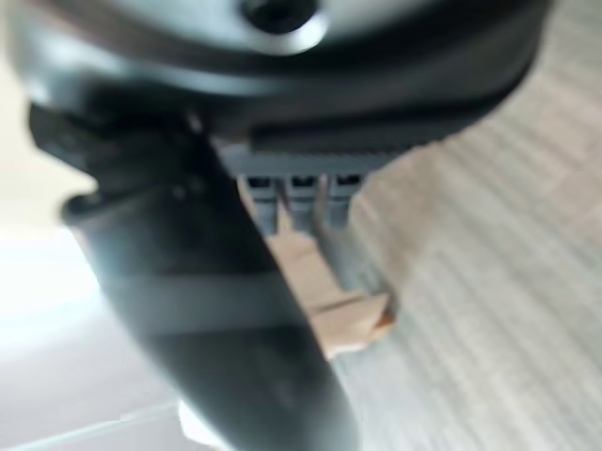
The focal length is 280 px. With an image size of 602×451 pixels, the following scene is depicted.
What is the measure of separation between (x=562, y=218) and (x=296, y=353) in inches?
29.48

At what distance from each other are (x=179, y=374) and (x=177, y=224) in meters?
0.03

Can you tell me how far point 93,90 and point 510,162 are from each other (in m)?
0.79

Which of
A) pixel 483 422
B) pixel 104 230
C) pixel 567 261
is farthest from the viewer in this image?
pixel 483 422

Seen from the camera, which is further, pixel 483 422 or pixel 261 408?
pixel 483 422

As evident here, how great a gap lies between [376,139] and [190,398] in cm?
6.7

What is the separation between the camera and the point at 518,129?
613 mm

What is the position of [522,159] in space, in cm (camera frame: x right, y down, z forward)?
(48.5, -16.6, 61.8)

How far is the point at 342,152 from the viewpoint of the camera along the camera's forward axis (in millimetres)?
66

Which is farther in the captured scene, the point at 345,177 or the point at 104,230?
the point at 345,177

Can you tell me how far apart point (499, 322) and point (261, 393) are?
2.739 feet

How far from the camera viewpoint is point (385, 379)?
99.9 cm

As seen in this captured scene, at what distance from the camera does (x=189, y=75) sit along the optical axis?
4.6 cm

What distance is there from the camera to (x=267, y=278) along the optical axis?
0.210ft

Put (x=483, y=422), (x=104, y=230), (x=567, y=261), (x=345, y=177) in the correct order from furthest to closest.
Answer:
(x=483, y=422) → (x=567, y=261) → (x=345, y=177) → (x=104, y=230)

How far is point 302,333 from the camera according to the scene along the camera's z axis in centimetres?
6.8

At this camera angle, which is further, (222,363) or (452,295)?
(452,295)

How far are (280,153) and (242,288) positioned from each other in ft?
0.10

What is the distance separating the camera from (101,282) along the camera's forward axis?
0.177 ft

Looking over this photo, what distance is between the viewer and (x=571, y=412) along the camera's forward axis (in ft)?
1.98

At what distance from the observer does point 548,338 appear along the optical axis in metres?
0.62

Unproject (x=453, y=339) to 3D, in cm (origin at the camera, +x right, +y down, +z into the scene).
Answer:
(43.2, 29.4, 79.7)

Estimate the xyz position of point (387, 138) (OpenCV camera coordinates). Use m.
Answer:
(0.019, -0.021, 0.061)
